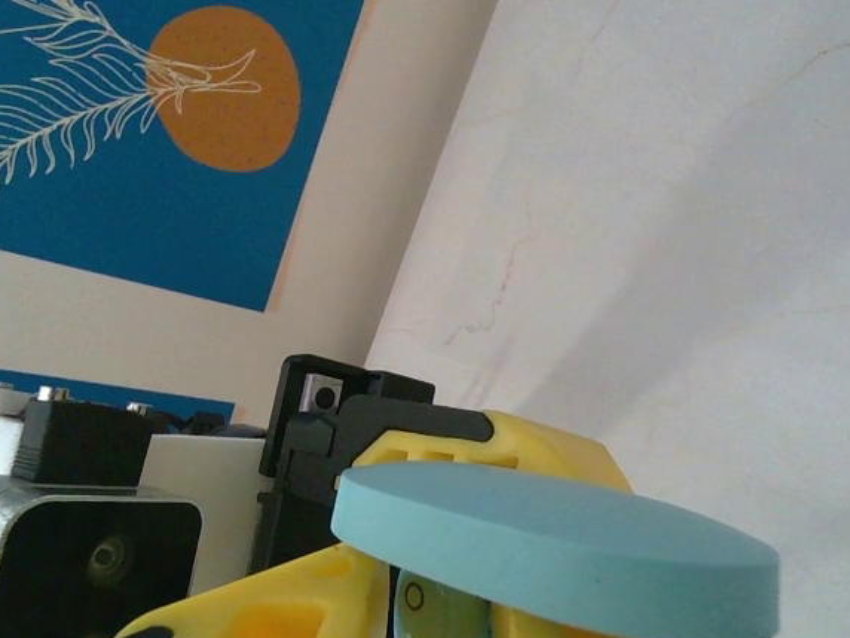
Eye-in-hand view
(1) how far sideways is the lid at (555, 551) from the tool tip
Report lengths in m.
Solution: Right by 0.011 metres
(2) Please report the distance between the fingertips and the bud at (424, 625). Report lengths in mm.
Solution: 11 millimetres
